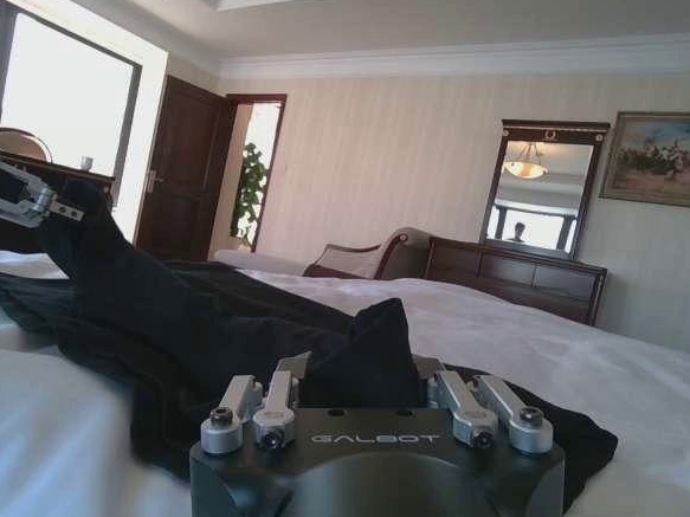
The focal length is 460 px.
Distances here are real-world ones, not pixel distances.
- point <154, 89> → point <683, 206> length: 4.8 m
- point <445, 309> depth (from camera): 1.0 m
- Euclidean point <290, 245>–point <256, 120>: 1.7 m
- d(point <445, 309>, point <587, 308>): 2.2 m
